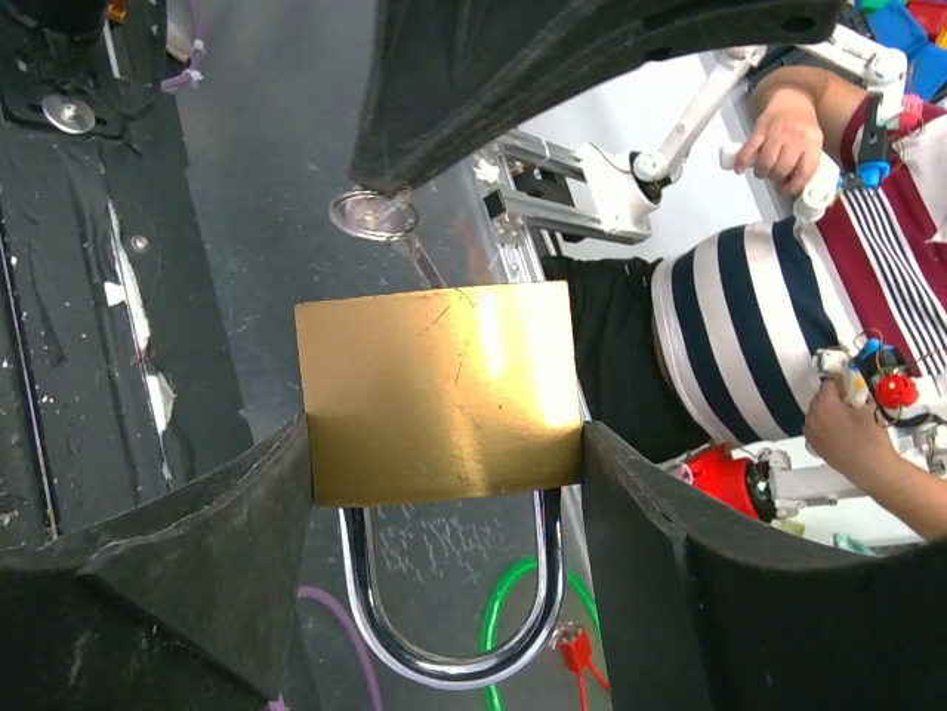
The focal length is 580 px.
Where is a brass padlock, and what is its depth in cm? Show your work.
Location: (441, 391)
Edges: (305, 409), (575, 380)
Apparent size = √((575 - 305)² + (409 - 380)²) = 272 px
Real size ≈ 6.4 cm
Depth = focal length · real size / apparent size = 580 · 6.4 / 272 = 13.6 cm
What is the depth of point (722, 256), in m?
0.901
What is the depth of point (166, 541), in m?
0.073
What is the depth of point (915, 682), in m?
0.041
